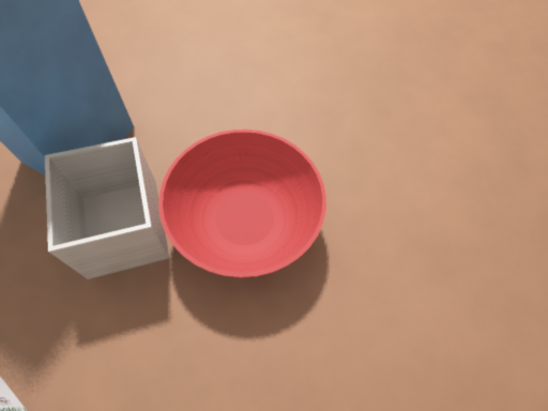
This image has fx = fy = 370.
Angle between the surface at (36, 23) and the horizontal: 90°
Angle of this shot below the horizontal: 63°
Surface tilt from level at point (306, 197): 58°
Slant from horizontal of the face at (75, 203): 90°
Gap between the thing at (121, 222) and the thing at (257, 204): 4mm
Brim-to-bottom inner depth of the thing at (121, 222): 62mm
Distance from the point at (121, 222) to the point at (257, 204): 117mm
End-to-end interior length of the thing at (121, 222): 71mm
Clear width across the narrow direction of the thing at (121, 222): 59mm
